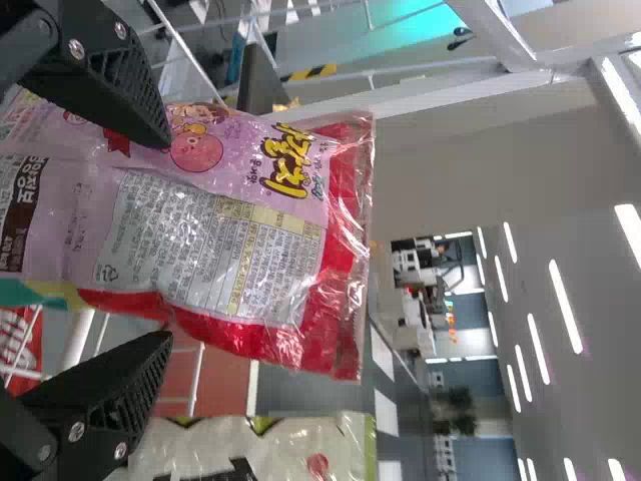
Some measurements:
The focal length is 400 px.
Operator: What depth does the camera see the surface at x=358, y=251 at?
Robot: Approx. 21.2 cm.
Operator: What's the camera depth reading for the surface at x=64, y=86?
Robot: Approx. 12.2 cm.
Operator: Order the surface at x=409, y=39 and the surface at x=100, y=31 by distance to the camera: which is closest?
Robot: The surface at x=100, y=31.
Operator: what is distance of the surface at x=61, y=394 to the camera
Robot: Approx. 10.5 cm.
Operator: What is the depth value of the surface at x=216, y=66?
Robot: Approx. 238.6 cm.
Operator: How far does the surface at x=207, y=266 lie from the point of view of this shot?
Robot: Approx. 18.5 cm.
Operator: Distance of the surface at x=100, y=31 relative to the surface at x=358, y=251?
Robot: Approx. 14.5 cm.
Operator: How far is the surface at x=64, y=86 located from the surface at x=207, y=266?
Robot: Approx. 9.1 cm.
